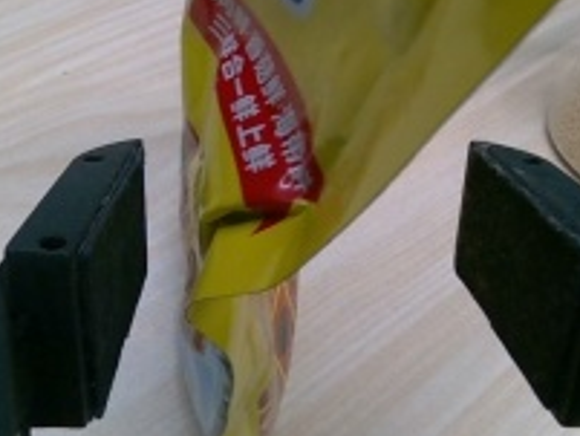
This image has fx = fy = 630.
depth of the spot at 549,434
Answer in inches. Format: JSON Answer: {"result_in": 7.3}
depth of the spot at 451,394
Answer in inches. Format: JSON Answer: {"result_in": 7.4}
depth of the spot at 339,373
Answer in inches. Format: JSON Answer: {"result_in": 7.3}
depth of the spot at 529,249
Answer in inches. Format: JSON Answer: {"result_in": 3.5}
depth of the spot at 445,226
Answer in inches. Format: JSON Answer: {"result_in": 8.9}
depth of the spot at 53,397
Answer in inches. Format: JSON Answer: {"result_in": 3.1}
